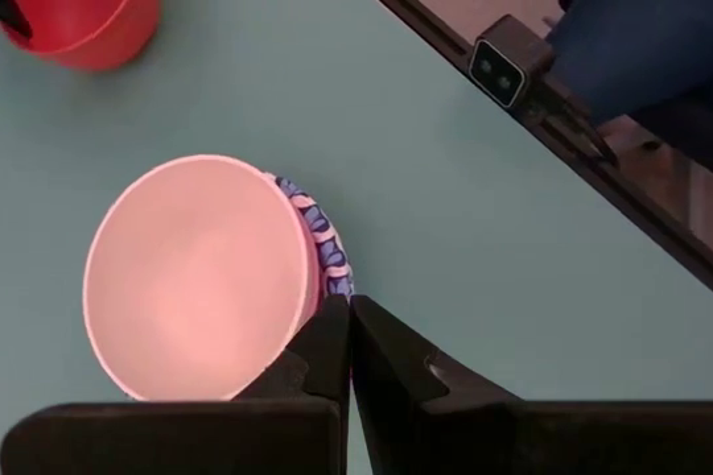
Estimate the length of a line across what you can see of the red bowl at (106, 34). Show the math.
Real size ≈ 12.4 cm
Edge pixels: (7, 35), (152, 35)
Size in pixels = 152 − 7 = 145 px
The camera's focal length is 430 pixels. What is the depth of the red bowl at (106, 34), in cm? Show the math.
Depth = focal length × real size ÷ size in pixels = 430 × 12.4 ÷ 145 = 36.8 cm
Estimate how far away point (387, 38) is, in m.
0.368
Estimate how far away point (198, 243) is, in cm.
31.9
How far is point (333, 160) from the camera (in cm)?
35.7
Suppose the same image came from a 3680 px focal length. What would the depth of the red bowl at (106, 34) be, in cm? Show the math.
Depth = focal length × real size ÷ size in pixels = 3680 × 12.4 ÷ 145 = 314.7 cm
